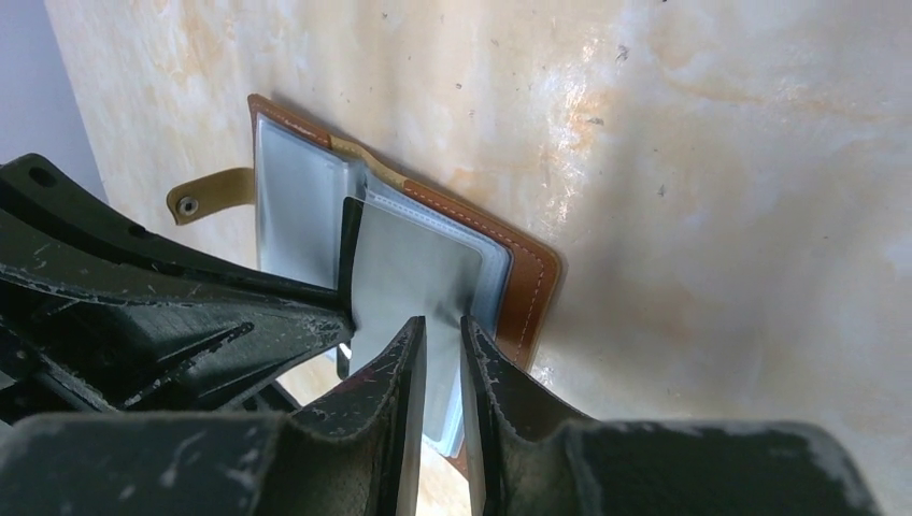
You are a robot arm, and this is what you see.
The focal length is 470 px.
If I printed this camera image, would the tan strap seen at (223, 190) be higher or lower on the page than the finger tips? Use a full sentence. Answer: In the camera image, the tan strap seen at (223, 190) appears higher than the finger tips.
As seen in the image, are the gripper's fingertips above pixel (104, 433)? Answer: Yes.
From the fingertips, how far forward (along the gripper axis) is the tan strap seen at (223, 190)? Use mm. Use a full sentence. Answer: The axial distance from the jaws to the tan strap seen at (223, 190) is 77 millimetres.
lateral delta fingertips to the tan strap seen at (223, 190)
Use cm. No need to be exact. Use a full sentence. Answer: Seen from the wrist camera, the tan strap seen at (223, 190) is offset from the fingertips by 10 centimetres left.
